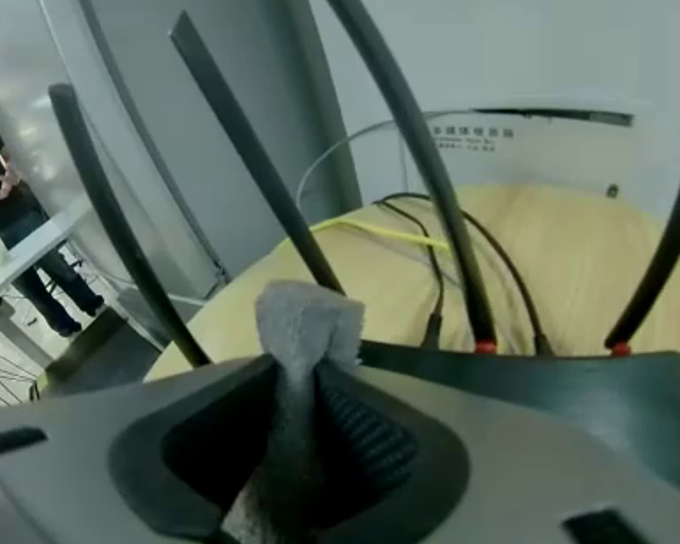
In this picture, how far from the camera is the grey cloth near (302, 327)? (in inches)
4.4 inches

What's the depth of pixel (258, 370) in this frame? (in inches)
3.9 inches

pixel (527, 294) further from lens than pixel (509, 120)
No

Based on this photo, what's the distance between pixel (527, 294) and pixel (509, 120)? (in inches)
9.0 inches

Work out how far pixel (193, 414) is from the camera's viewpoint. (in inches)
2.5 inches

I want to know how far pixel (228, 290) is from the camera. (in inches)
11.2 inches

